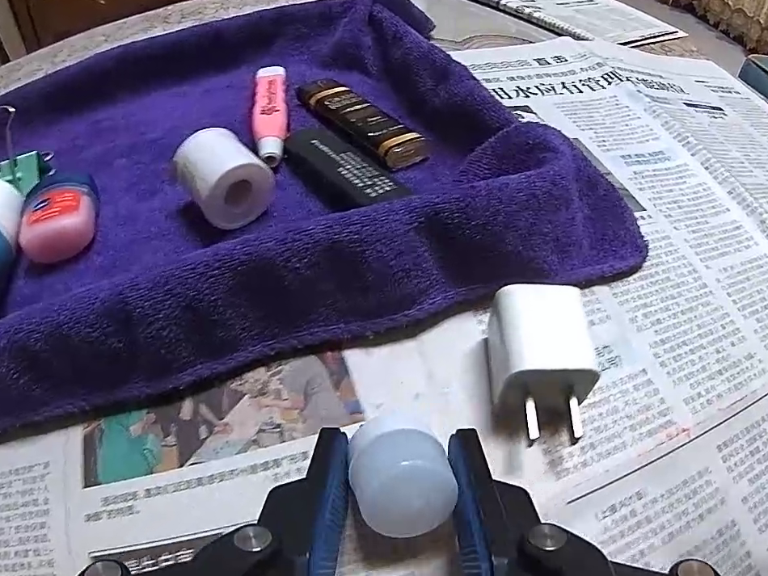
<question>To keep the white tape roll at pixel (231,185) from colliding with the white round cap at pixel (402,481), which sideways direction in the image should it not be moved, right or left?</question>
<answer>Right.</answer>
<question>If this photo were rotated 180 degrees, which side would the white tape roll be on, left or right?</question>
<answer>Right.</answer>
